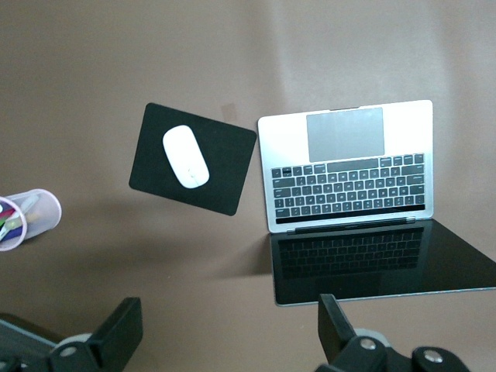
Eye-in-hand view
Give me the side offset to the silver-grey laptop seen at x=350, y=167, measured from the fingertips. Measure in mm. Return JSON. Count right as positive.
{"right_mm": 187}
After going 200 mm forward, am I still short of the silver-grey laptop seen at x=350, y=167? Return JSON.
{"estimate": true}
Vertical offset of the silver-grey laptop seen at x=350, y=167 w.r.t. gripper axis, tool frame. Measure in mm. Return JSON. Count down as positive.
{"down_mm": -69}
